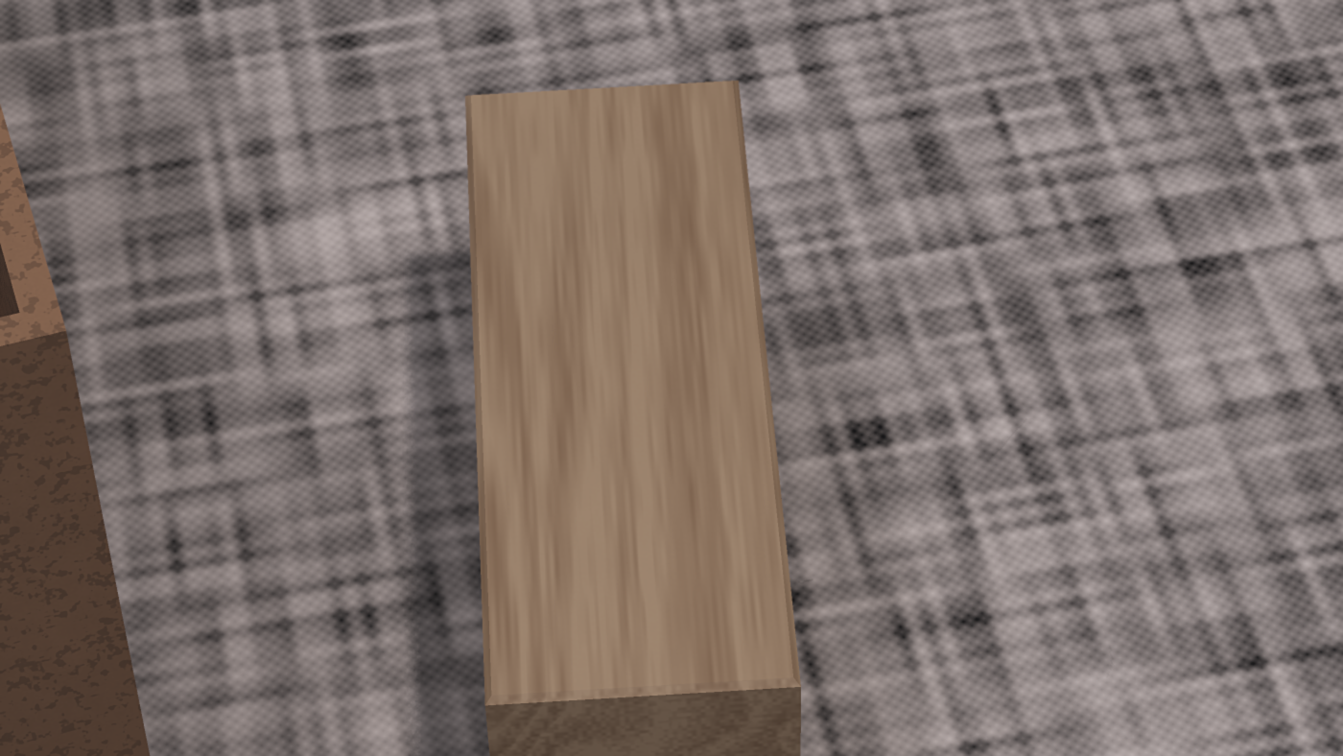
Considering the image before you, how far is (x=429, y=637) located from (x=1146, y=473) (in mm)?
159

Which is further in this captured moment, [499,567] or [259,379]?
[259,379]

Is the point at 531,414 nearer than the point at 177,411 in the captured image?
Yes

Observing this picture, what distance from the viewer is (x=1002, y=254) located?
2.892 feet

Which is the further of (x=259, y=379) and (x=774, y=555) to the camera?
(x=259, y=379)

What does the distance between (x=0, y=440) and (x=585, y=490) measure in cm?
12.7

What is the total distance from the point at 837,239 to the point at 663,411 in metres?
0.151

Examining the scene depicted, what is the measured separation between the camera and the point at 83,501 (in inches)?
26.22

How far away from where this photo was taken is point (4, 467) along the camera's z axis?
25.76 inches

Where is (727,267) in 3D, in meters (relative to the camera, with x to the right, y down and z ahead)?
(0.011, -0.022, 0.771)

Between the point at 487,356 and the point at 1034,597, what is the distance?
13.5 cm

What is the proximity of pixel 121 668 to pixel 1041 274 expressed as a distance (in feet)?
0.870

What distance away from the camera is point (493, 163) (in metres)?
0.792

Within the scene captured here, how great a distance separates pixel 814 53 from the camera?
92.9 centimetres

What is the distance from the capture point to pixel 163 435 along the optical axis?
84.9 centimetres

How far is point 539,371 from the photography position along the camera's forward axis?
752mm

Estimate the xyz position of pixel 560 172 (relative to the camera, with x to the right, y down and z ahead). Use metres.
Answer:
(-0.023, -0.042, 0.790)

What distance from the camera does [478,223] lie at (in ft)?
2.561

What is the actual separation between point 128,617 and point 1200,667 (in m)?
0.223

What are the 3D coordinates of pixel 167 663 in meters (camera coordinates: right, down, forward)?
(-0.105, 0.059, 0.806)

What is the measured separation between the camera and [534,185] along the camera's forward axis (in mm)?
787
